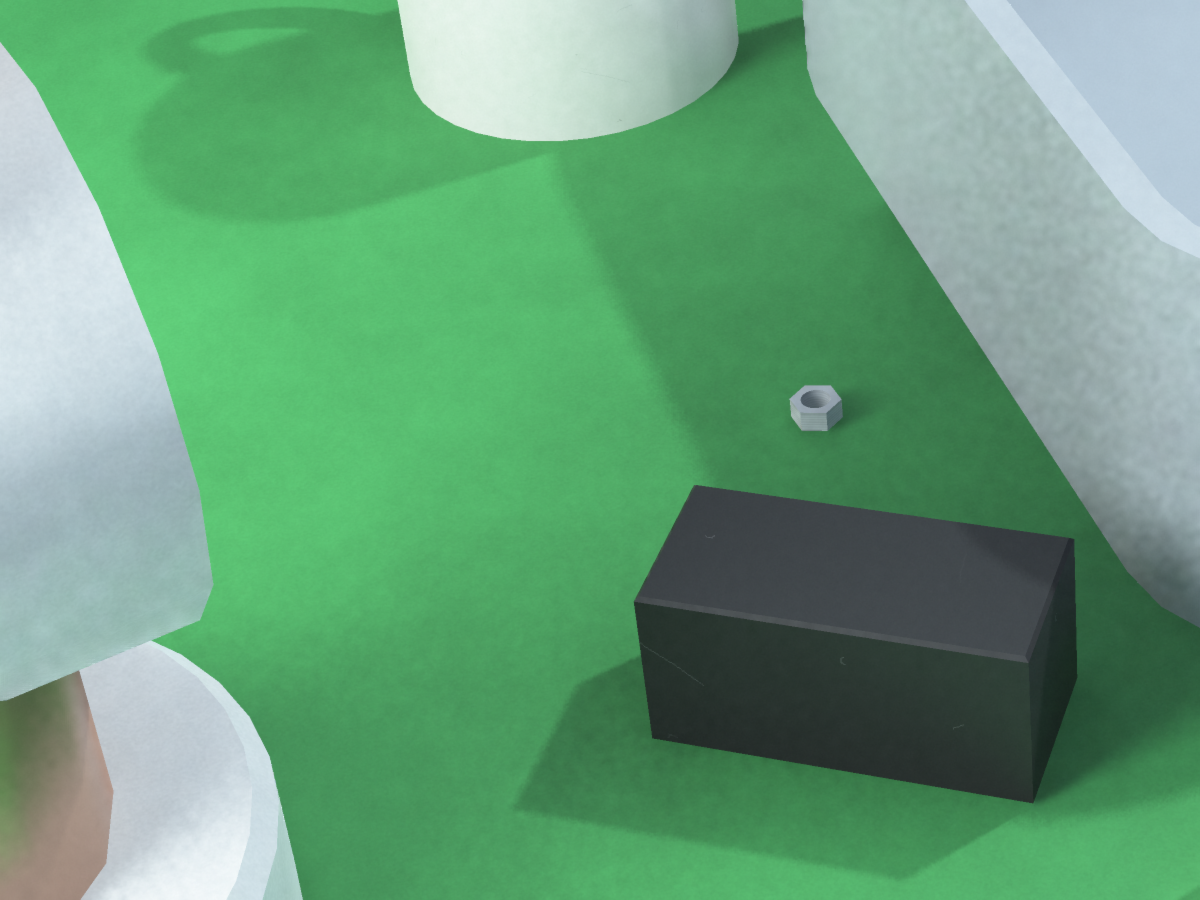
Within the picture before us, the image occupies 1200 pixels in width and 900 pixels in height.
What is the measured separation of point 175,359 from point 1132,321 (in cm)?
23.7

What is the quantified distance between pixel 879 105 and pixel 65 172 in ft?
0.967

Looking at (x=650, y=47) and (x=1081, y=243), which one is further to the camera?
(x=650, y=47)

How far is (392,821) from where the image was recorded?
59.0cm

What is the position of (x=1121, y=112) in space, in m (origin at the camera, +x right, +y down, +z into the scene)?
(0.124, -0.080, 0.748)

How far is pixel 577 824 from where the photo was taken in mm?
584

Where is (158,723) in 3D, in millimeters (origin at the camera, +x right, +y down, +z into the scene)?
(-80, 49, 566)

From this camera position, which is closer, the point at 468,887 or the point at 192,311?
the point at 468,887

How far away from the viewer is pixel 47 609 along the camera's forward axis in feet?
1.554

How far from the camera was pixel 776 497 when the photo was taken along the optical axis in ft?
1.953

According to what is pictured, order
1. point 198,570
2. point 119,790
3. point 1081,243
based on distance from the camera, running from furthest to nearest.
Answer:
point 1081,243, point 119,790, point 198,570

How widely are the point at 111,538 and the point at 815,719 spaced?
0.162 metres

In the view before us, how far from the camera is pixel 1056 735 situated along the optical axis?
586mm

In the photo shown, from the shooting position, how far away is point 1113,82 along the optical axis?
759 millimetres

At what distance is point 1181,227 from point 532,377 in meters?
0.180

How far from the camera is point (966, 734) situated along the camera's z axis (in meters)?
0.569

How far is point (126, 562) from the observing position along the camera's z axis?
47.5 cm

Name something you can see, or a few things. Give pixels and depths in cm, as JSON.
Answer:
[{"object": "box", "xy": [860, 640], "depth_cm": 56.3}]
